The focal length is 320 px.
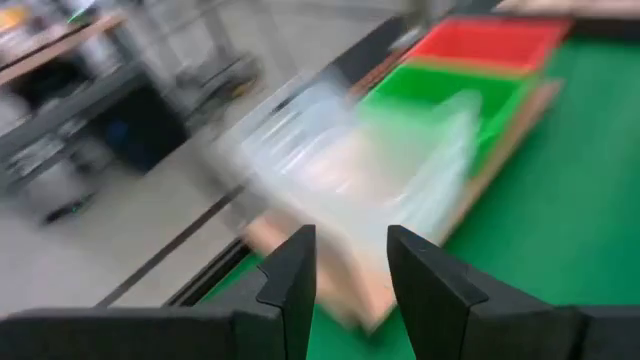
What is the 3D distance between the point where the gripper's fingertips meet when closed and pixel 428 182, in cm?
14.7

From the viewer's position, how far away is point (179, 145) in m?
2.45

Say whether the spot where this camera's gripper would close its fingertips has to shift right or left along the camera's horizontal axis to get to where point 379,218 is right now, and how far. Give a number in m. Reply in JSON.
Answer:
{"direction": "right", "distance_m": 0.032}

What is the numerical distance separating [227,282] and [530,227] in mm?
360

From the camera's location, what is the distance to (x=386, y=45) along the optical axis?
2.48m

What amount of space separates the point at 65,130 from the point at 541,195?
3037 millimetres

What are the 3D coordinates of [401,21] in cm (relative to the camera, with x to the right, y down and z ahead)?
(66.1, -135.3, 269.0)

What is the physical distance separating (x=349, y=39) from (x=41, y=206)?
2740 millimetres

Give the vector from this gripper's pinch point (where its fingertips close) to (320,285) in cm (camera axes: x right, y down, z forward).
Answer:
(-1.2, 8.3, 21.2)

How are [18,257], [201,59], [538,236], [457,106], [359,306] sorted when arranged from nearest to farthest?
1. [359,306]
2. [538,236]
3. [457,106]
4. [18,257]
5. [201,59]

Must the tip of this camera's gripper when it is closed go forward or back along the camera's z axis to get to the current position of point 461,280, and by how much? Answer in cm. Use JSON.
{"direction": "back", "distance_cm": 4.4}

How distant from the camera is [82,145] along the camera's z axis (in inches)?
95.14

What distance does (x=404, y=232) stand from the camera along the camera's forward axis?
95 mm

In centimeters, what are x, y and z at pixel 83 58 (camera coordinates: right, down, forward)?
(-176.3, -92.1, 236.1)

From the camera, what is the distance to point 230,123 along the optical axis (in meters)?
2.46

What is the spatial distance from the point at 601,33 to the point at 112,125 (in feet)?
7.80

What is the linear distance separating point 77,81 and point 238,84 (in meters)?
1.20

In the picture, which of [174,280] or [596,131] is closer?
[596,131]

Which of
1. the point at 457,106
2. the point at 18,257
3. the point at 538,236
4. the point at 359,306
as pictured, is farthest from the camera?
the point at 18,257

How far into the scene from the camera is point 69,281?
1829mm

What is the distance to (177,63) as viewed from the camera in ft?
9.53

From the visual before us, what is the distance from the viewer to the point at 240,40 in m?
3.50

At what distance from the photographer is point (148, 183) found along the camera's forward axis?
2247 mm

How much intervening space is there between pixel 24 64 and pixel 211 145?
3.827 feet

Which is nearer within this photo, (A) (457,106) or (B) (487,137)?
(B) (487,137)

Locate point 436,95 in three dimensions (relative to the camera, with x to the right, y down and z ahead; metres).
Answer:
(0.142, -0.109, 0.401)

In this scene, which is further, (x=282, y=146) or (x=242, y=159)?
(x=282, y=146)
